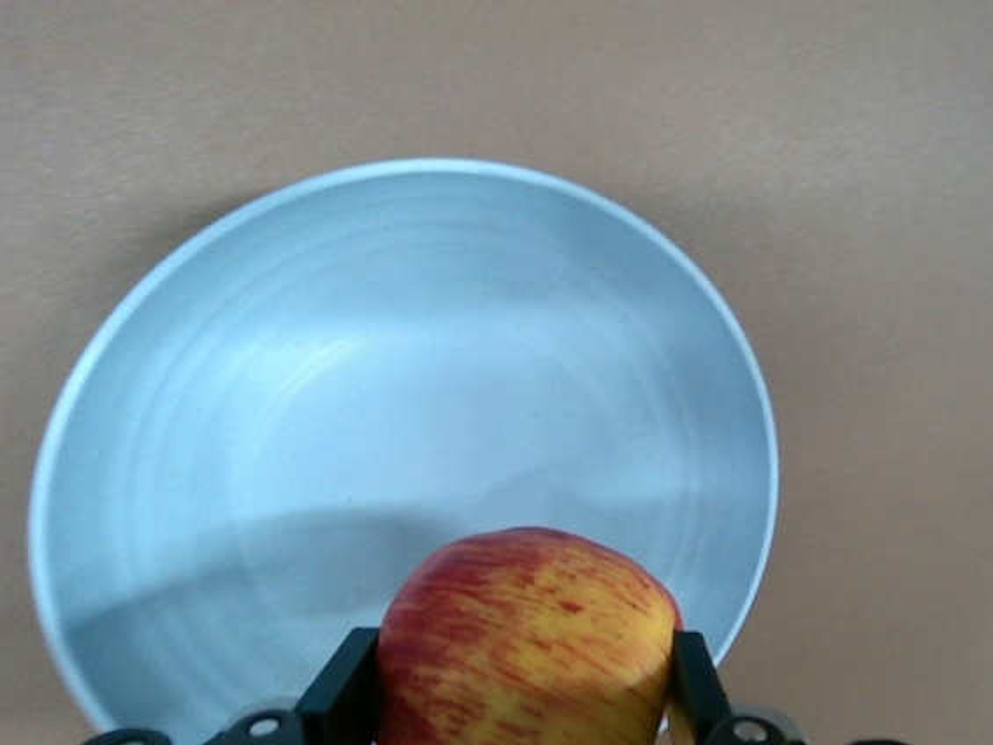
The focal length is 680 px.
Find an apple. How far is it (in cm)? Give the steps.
Location: (524, 649)
Opposite edges: (380, 685), (668, 685)
Span in pixels = 668 - 380 = 288 px
Real span ≈ 5.6 cm
Distance = focal length * real span / span in pixels = 680 * 5.6 / 288 = 13.2 cm
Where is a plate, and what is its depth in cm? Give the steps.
Location: (399, 359)
Opposite edges: (32, 500), (759, 372)
Span in pixels = sqrt((759 - 32)^2 + (500 - 372)^2) = 738 px
Real span ≈ 18.8 cm
Distance = focal length * real span / span in pixels = 680 * 18.8 / 738 = 17.3 cm
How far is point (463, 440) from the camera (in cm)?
20.3
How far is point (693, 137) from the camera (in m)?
0.207
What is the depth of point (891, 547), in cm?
27.6
